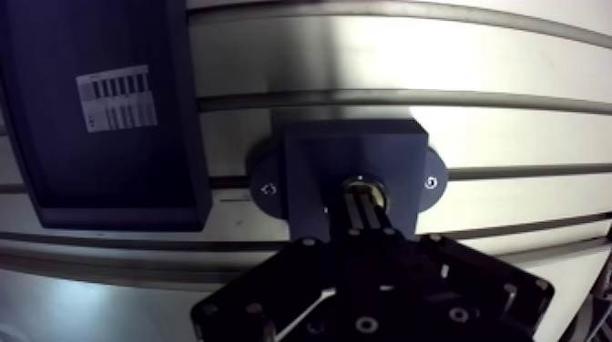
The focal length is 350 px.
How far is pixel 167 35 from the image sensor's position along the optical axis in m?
0.165

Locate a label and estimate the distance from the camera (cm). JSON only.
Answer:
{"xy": [117, 99], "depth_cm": 18.0}

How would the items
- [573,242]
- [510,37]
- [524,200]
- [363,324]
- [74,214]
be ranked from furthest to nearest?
[573,242] → [524,200] → [74,214] → [510,37] → [363,324]

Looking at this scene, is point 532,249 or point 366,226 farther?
point 532,249

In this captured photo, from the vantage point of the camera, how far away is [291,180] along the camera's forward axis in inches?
7.11

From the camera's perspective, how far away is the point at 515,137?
193mm

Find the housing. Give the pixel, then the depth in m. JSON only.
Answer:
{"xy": [314, 174], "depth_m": 0.179}

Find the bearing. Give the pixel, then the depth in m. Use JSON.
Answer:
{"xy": [373, 189], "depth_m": 0.176}

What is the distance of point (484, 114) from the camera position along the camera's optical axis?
7.38 inches

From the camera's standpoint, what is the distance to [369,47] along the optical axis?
0.568ft

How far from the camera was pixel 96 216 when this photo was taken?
0.192m

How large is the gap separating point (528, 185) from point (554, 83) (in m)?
0.075

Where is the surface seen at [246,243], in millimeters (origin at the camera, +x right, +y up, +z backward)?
(-32, -48, -240)

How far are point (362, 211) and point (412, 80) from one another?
0.264 ft

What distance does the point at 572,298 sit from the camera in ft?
0.828

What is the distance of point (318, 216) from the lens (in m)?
0.190

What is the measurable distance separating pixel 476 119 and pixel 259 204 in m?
0.142

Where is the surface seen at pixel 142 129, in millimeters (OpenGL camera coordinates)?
(-87, 26, -189)

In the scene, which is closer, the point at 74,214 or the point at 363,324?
the point at 363,324

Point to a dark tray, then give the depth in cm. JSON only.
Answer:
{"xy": [55, 182], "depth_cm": 20.4}

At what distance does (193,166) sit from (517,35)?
20.3cm
